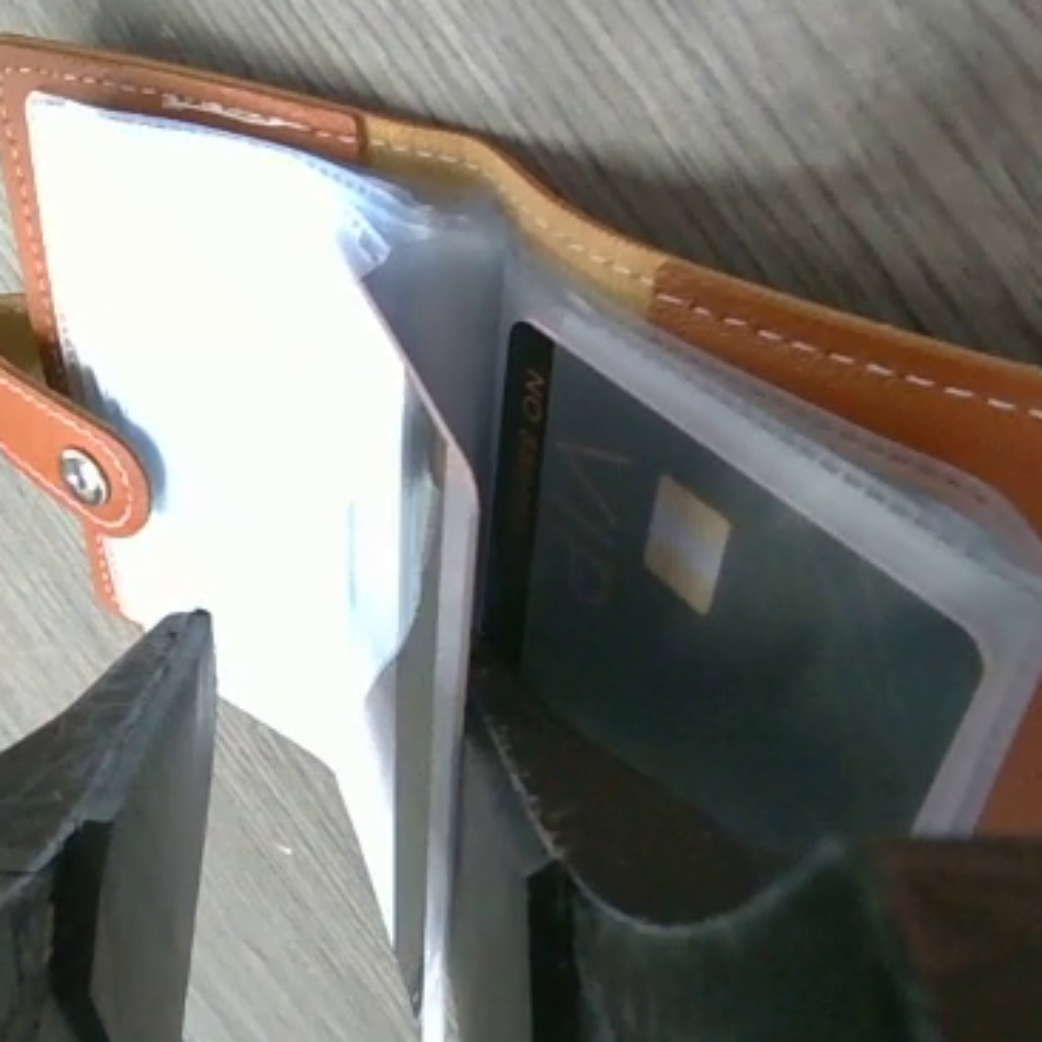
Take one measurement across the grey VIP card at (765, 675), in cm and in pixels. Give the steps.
True size ≈ 5.0 cm
Edge pixels: (495, 485), (926, 788)
Apparent size = √((926 − 495)² + (788 − 485)²) = 527 px
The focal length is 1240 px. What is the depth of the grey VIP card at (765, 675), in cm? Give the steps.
Depth = focal length × true size ÷ apparent size = 1240 × 5.0 ÷ 527 = 11.8 cm
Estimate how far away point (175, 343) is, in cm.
15.7
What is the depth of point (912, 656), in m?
0.093
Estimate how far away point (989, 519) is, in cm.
9.1
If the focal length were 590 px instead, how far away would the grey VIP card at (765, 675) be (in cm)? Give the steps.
Depth = focal length × true size ÷ apparent size = 590 × 5.0 ÷ 527 = 5.6 cm
